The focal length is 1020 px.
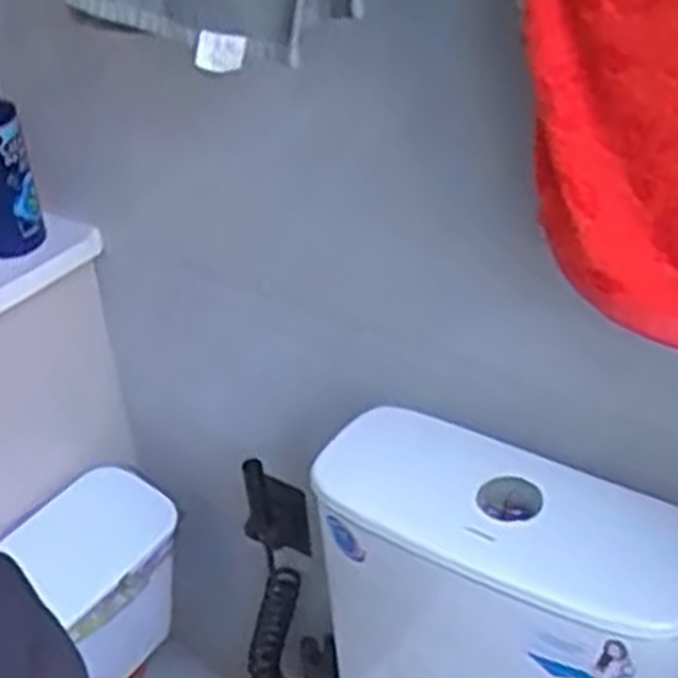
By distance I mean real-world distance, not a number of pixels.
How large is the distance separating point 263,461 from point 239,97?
1.432 ft

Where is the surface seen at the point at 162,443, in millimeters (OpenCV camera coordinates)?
(-228, 135, 1325)

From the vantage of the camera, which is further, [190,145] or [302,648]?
[302,648]

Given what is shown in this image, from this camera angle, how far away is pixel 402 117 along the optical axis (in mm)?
944

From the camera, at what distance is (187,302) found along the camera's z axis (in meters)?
1.247

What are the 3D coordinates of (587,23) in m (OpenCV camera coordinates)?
(0.154, -0.195, 0.634)

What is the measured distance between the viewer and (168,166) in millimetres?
1194

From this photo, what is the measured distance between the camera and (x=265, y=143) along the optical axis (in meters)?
1.100

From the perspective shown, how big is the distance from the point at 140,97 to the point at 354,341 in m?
0.374

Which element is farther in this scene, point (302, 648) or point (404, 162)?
point (302, 648)

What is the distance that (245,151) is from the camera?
3.699 feet

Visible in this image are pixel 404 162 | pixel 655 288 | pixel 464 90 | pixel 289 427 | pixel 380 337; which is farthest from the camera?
pixel 289 427

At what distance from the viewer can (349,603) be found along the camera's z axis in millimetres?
1045

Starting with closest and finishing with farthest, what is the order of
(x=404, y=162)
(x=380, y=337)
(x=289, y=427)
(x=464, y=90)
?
1. (x=464, y=90)
2. (x=404, y=162)
3. (x=380, y=337)
4. (x=289, y=427)

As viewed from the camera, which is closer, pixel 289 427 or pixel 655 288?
pixel 655 288

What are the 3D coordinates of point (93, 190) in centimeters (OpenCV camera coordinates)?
(-29.8, -18.0, 125.2)

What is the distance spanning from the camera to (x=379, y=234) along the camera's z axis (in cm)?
104.7

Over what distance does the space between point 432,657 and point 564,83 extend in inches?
23.31

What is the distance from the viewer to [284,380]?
1208 mm

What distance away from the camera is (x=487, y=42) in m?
0.792

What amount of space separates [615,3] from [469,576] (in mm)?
472

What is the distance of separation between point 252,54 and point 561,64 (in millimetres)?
254

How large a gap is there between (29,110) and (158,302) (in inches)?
10.83
